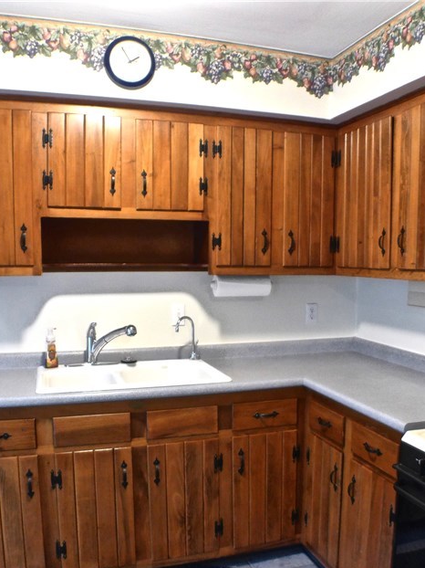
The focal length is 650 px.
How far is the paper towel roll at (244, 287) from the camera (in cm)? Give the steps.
Endpoints: (210, 286), (272, 286)
Physical size ≈ 30.0 cm
Size in pixels = 272 - 210 = 62 px
Distance from the camera = focal length * physical size / size in pixels = 650 * 30.0 / 62 = 314.5 cm
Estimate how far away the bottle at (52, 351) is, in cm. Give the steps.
Endpoints: (51, 328), (51, 368)
Physical size ≈ 18.5 cm
Size in pixels = 368 - 328 = 40 px
Distance from the camera = focal length * physical size / size in pixels = 650 * 18.5 / 40 = 300.6 cm
